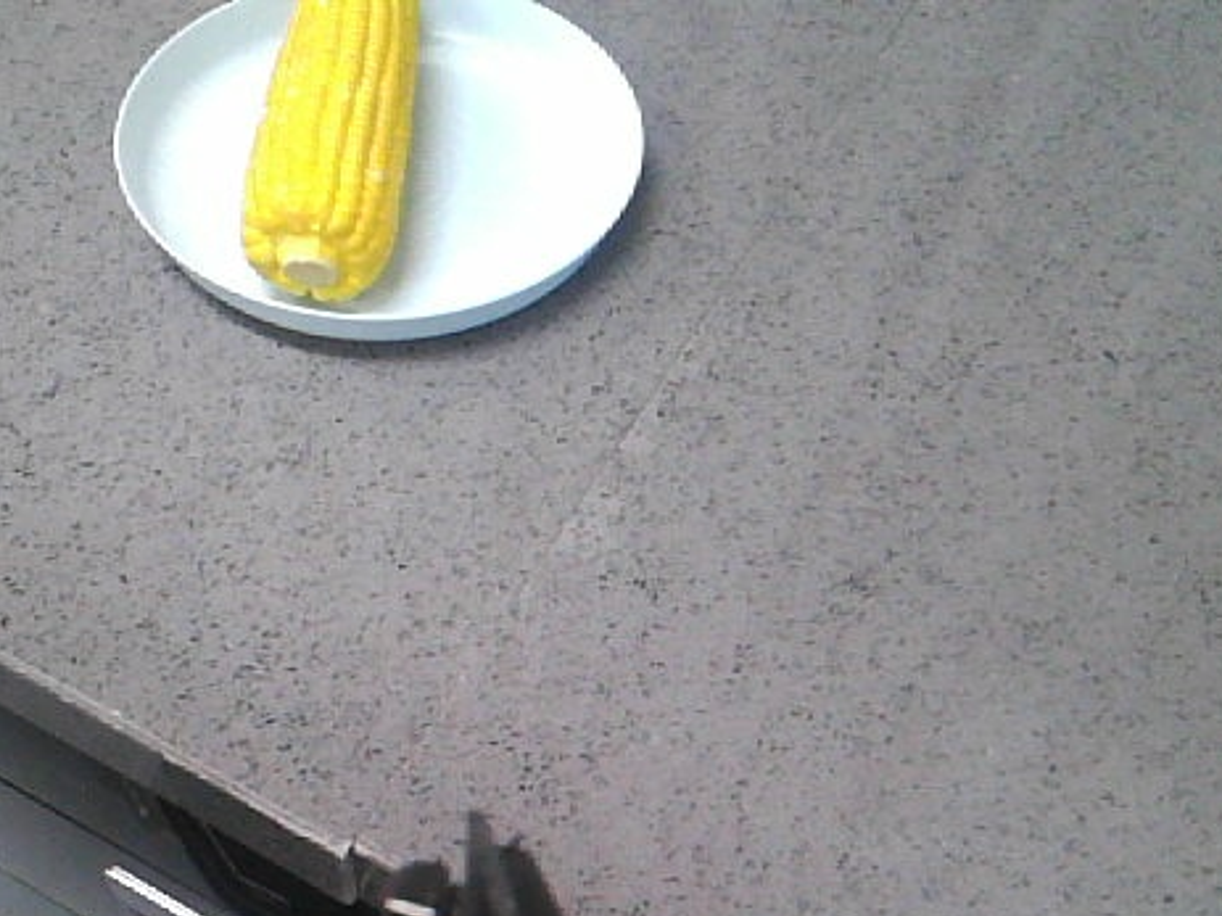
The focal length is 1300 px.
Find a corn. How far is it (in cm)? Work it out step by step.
Position in the image: (333, 138)
Edges: (255, 137), (409, 156)
Apparent size = sqrt((409 - 255)^2 + (156 - 137)^2) = 155 px
Real size: about 5.1 cm
Depth = focal length * real size / apparent size = 1300 * 5.1 / 155 = 42.8 cm
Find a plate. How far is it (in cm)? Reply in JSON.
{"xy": [523, 149], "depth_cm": 48.0}
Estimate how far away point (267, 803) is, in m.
0.342
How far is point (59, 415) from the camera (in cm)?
41.1
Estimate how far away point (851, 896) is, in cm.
33.2
